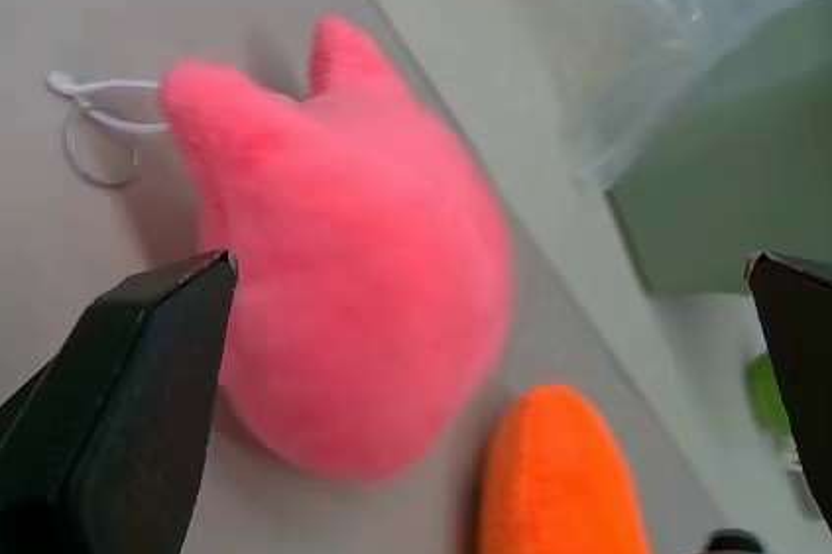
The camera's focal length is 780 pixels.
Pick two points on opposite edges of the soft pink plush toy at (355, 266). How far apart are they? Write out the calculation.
True size ≈ 9.6 cm
Opposite edges: (310, 58), (401, 471)
Apparent size = √((401 - 310)² + (471 - 58)²) = 423 px
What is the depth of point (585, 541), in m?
0.22
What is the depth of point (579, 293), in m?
0.36
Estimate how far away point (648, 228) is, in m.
0.41
